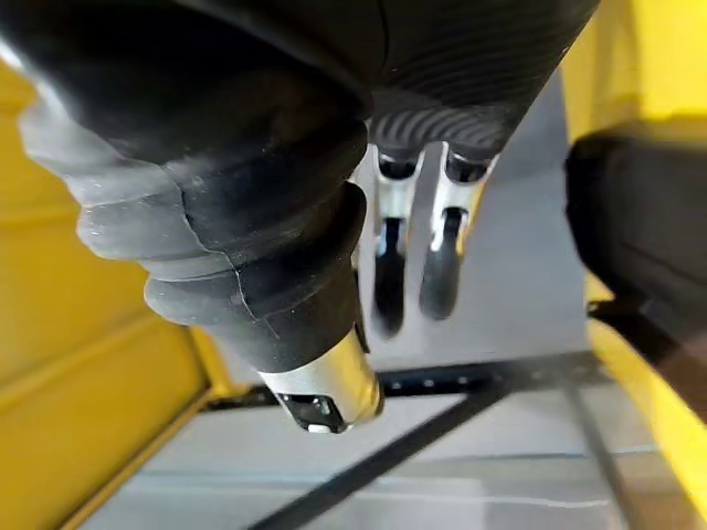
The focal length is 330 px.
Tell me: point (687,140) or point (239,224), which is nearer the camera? point (239,224)
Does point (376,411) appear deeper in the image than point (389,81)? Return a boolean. true
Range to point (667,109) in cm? 17.1cm
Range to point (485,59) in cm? 7.1cm
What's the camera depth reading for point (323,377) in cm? 10.3cm
